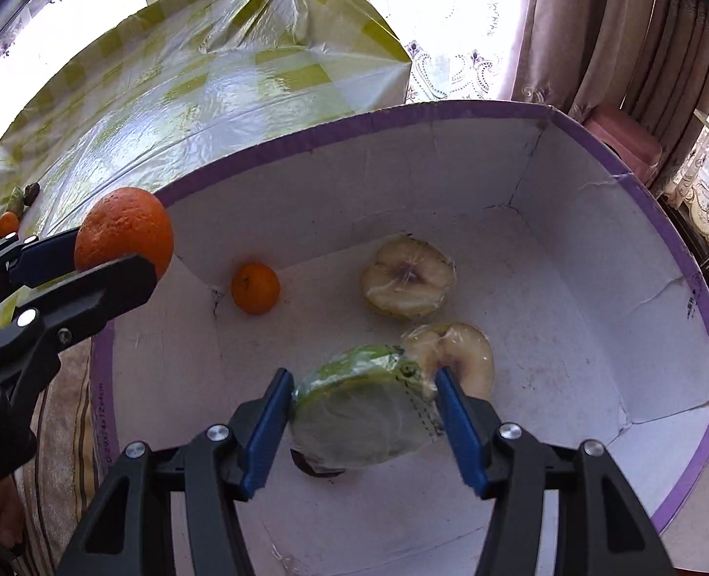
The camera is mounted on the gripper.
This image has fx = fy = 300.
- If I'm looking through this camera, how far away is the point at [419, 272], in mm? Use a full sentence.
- Measured from the camera, the point at [419, 272] is 197 mm away.
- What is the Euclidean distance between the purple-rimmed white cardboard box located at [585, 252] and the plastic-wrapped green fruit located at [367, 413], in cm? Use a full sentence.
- Measured point to point, the purple-rimmed white cardboard box located at [585, 252] and the plastic-wrapped green fruit located at [367, 413] are 21.0 cm apart.
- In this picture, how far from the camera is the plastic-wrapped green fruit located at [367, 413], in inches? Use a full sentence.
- Looking through the camera, the plastic-wrapped green fruit located at [367, 413] is about 3.9 in away.
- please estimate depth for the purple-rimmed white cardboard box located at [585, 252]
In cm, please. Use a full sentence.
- The camera sees the purple-rimmed white cardboard box located at [585, 252] at a depth of 18.4 cm.
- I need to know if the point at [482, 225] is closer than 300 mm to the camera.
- yes
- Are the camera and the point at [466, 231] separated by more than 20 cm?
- yes
